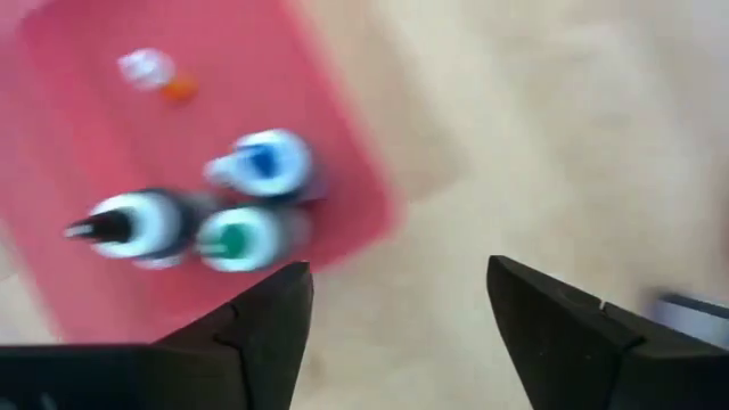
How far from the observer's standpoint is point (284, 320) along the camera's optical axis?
2.98 inches

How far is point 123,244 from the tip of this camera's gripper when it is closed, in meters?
0.123

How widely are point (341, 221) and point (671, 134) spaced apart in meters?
0.230

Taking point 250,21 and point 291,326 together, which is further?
point 250,21

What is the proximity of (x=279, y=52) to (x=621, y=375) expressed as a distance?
0.823 ft

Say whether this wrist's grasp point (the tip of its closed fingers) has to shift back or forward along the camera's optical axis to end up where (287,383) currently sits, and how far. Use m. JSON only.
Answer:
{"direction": "back", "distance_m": 0.029}

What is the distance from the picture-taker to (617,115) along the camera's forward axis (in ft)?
0.808

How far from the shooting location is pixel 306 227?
247mm

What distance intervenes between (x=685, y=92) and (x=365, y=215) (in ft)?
0.758

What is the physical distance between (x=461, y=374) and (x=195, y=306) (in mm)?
184

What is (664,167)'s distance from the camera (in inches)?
9.68

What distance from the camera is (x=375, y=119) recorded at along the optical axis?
0.812 feet

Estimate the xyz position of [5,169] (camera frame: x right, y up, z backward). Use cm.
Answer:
(-24.4, 2.5, -24.7)

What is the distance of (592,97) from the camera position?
24.7 cm

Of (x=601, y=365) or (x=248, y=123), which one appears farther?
(x=248, y=123)

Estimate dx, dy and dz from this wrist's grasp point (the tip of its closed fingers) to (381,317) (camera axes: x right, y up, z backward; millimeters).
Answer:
(0, -56, -137)

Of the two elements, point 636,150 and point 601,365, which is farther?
point 636,150

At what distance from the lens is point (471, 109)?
9.73 inches

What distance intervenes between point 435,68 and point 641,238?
0.588 ft

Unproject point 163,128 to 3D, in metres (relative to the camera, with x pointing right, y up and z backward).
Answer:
(-0.137, 0.053, -0.248)

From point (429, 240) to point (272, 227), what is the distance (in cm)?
12.0

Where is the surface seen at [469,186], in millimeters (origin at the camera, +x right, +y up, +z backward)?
(69, 13, -247)

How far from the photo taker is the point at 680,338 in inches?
2.39

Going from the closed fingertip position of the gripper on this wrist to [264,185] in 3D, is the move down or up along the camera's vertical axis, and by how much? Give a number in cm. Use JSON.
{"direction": "up", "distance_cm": 2.7}

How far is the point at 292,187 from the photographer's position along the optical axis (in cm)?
15.9
